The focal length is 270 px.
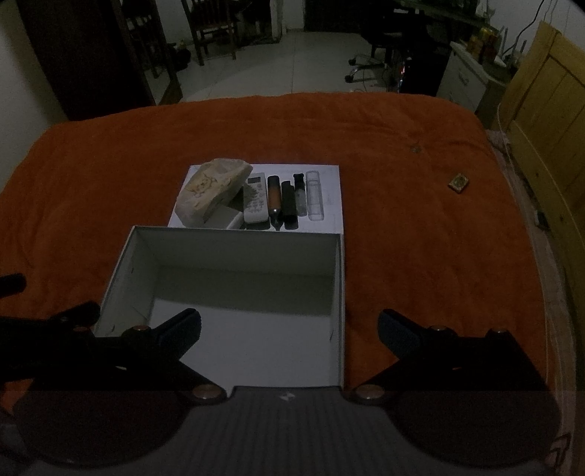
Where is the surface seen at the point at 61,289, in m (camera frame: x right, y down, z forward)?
(-0.574, 0.124, 0.511)

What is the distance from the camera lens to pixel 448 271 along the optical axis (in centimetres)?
50.4

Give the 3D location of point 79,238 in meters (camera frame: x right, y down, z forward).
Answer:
(-0.566, -0.003, 0.588)

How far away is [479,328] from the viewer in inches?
17.19

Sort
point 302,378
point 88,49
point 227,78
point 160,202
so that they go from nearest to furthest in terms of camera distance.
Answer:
point 302,378 → point 160,202 → point 88,49 → point 227,78

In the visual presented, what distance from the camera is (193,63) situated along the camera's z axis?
219.7cm

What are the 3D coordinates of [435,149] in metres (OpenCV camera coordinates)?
(0.400, -0.250, 0.685)

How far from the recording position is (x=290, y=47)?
7.207 ft

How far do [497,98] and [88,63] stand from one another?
1.911 metres

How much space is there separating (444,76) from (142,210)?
1369 mm

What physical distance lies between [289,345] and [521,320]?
0.499 metres

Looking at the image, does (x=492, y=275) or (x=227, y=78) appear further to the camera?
(x=227, y=78)

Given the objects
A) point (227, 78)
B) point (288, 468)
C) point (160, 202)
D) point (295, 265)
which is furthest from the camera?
point (227, 78)

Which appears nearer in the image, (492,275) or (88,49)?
(492,275)

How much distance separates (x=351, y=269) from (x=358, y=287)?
3.7 cm

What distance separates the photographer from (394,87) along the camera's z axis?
136.7 centimetres

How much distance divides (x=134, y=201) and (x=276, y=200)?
389 mm

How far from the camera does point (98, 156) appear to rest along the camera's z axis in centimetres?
76.1

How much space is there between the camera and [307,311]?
0.475m

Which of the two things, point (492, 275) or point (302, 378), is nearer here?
point (302, 378)

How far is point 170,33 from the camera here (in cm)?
203.1

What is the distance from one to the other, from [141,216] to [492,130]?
3.734 feet

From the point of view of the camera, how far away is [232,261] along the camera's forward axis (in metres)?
0.492
